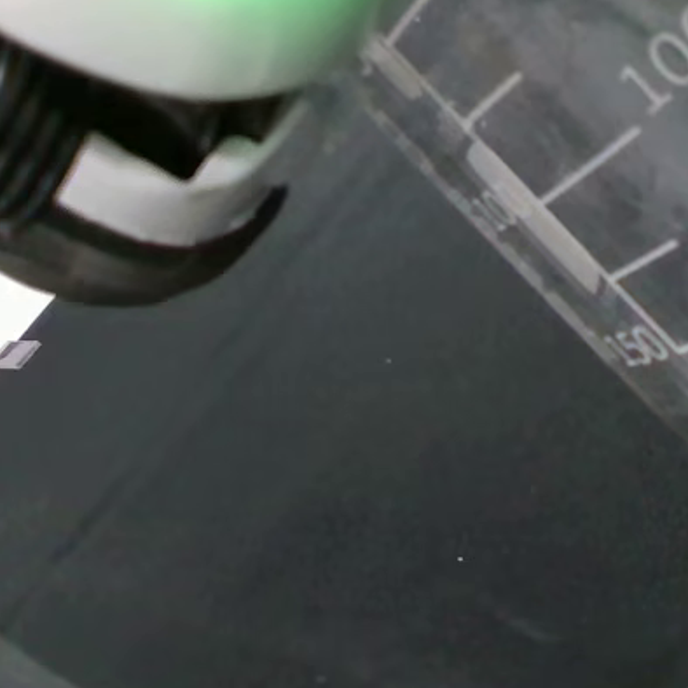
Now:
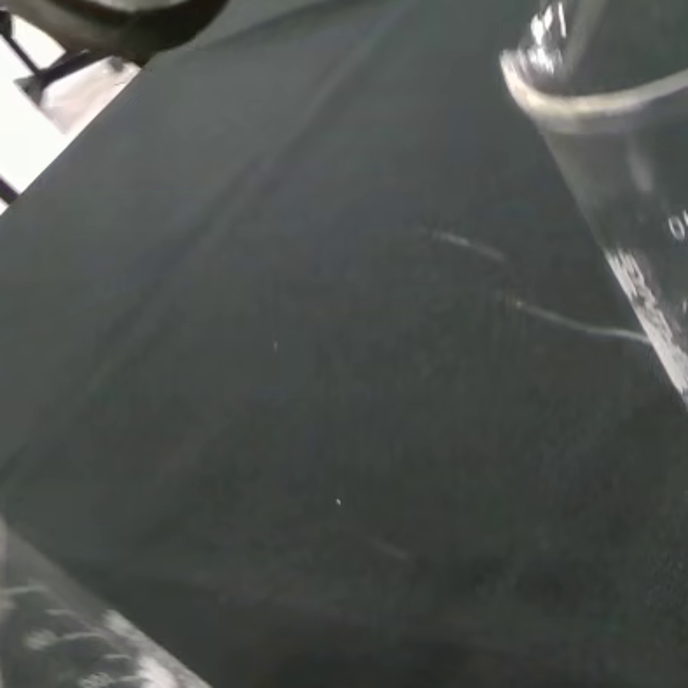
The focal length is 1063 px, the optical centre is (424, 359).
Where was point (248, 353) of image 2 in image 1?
[357, 374]
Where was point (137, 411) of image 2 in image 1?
[236, 440]
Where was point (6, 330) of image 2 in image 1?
[113, 349]
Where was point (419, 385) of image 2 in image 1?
[554, 414]
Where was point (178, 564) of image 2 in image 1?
[273, 628]
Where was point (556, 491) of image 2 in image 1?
out of view
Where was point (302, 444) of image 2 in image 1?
[415, 485]
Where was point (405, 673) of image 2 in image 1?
out of view
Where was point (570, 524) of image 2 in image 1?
out of view
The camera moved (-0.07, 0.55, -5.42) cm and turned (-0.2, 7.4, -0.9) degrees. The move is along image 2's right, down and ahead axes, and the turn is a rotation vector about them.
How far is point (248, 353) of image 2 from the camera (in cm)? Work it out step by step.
Same point in image 1: (357, 374)
Lens distortion: small
Corrected for the turn = (357, 374) rotated by (0.2, -7.4, 0.9) degrees = (217, 368)
Shift in x = 217 − 248 = -31 px
Pixels from centre = 217 − 424 = -207 px
Depth = (focal length × move right − pixels from centre × move ahead) / shift = (1063 × (-0.07) − (-207) × (-5.42)) / (-31) = (-74.41 − 1121.94) / (-31) = -1196.35 / (-31) = 38.6 cm
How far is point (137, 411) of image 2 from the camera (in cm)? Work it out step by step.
Same point in image 1: (236, 440)
Lens distortion: small
Corrected for the turn = (236, 440) rotated by (0.2, -7.4, 0.9) degrees = (89, 435)
Shift in x = 89 − 137 = -48 px
Pixels from centre = 89 − 424 = -335 px
Depth = (focal length × move right − pixels from centre × move ahead) / shift = (1063 × (-0.07) − (-335) × (-5.42)) / (-48) = (-74.41 − 1815.7) / (-48) = -1890.11 / (-48) = 39.4 cm
